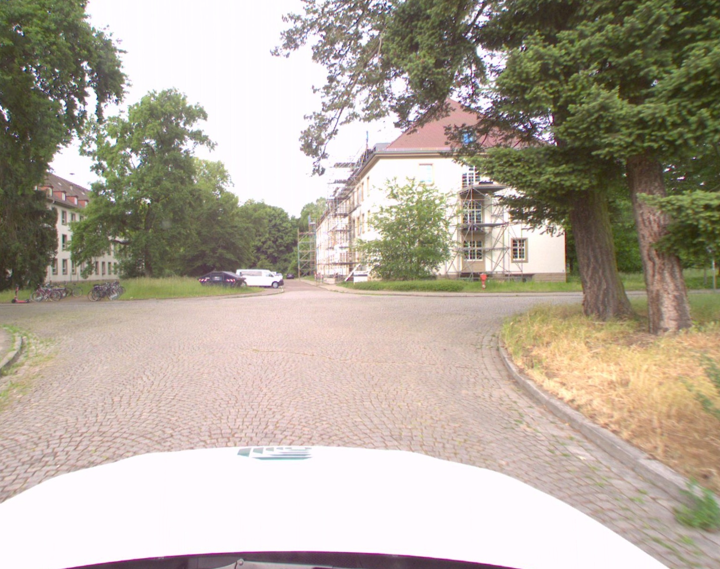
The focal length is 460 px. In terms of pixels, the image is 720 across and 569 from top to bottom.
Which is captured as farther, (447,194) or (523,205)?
(447,194)

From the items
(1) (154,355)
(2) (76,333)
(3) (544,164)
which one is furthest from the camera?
(2) (76,333)

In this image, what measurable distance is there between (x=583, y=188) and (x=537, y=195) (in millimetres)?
875

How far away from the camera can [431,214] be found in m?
39.4

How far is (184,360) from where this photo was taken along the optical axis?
299 inches

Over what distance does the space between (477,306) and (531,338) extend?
1116cm

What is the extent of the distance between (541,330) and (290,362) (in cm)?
470

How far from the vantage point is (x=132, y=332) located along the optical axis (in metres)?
11.5

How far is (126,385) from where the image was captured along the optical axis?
594 centimetres

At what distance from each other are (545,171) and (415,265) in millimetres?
27626

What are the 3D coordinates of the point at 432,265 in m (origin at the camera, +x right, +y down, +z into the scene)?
(5.26, -1.52, 37.72)

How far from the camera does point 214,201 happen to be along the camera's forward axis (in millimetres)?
70065

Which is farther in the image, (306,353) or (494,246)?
(494,246)

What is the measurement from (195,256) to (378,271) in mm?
44357

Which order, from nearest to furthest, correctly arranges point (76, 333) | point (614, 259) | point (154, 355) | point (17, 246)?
point (154, 355) < point (614, 259) < point (76, 333) < point (17, 246)

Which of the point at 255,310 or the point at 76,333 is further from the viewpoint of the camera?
the point at 255,310

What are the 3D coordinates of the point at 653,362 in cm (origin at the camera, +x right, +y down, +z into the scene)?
(358, 96, 670)

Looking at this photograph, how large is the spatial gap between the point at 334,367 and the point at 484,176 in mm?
4484

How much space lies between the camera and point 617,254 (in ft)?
34.0

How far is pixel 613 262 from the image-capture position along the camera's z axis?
33.7 ft

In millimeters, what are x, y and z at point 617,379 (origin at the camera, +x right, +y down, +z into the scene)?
(2833, 1058, 5967)

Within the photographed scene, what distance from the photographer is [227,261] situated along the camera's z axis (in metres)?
62.9

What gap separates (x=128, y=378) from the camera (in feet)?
20.3
